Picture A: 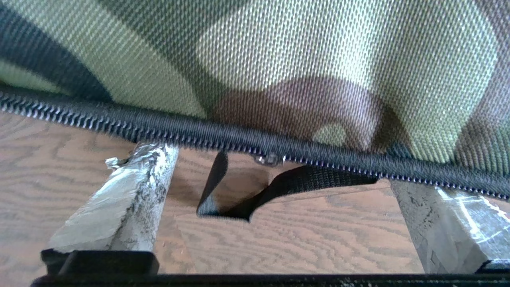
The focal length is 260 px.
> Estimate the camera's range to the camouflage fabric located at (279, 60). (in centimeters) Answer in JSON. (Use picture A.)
{"value_cm": 6.6}
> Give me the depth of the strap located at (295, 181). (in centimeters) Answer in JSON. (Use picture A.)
{"value_cm": 24.2}
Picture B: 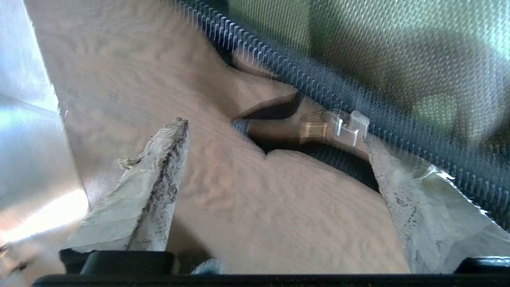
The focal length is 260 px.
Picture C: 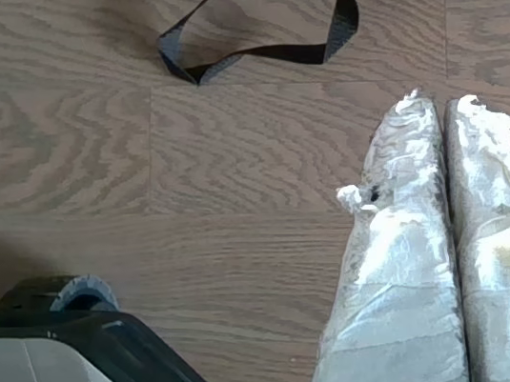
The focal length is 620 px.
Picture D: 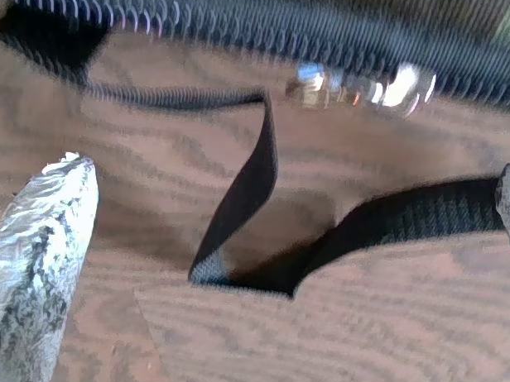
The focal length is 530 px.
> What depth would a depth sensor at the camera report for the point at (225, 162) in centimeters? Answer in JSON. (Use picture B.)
{"value_cm": 34.0}
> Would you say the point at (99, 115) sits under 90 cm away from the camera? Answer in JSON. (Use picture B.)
{"value": true}
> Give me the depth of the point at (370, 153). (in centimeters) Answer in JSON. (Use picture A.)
{"value_cm": 7.7}
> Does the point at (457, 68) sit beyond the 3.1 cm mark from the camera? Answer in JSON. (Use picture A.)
{"value": true}
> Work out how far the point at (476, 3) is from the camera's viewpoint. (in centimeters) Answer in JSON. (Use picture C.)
{"value_cm": 56.7}
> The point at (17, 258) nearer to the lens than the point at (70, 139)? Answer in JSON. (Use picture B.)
{"value": false}
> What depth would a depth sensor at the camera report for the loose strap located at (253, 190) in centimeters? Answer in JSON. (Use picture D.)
{"value_cm": 26.7}
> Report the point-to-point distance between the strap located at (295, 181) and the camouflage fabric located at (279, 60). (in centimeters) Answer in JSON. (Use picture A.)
{"value_cm": 18.7}
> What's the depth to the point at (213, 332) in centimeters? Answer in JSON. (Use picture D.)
{"value_cm": 30.8}
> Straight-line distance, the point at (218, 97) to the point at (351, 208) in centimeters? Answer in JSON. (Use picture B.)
{"value_cm": 19.4}
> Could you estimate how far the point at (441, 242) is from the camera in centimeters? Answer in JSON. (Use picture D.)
{"value_cm": 25.9}
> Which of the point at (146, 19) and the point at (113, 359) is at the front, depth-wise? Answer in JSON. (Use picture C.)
{"value": "point at (113, 359)"}
